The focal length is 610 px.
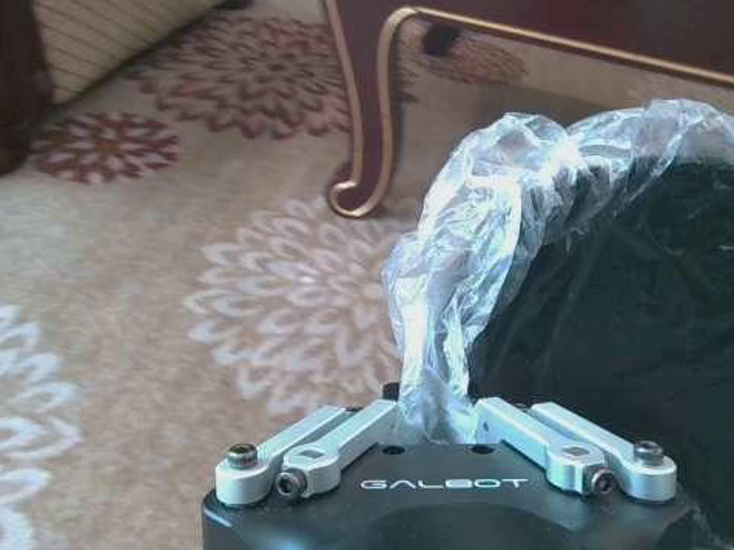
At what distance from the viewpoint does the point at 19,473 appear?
1.831ft

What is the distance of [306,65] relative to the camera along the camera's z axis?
1.28 m

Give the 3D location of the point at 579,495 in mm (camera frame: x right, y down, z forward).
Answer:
(49, 51, 139)

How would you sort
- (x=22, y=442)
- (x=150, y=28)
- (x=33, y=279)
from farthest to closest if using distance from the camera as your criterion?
(x=150, y=28) → (x=33, y=279) → (x=22, y=442)

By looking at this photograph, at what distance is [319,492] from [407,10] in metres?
0.66

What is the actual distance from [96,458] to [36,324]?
19.5cm

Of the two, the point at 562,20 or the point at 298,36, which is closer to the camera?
the point at 562,20

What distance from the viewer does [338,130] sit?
108.8 centimetres

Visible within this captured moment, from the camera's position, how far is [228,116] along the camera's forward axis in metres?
1.08

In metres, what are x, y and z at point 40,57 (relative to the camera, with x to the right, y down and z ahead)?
(-0.469, -0.313, 0.877)

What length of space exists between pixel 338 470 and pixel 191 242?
0.71 m

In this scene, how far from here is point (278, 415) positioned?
634 millimetres

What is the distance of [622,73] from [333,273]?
1093mm

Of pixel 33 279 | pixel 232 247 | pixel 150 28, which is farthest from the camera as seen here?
pixel 150 28

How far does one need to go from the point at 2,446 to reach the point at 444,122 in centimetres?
89.0

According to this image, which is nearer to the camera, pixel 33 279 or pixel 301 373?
pixel 301 373

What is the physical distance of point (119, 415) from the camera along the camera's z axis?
0.61 metres

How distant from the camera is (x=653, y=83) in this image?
145.5cm

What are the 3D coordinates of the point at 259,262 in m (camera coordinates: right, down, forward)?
(-0.140, -0.017, 0.803)

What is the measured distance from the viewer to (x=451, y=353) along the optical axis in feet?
0.63

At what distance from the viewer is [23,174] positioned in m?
0.89

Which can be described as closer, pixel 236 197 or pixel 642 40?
pixel 642 40

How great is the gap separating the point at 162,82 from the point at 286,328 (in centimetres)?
66.8
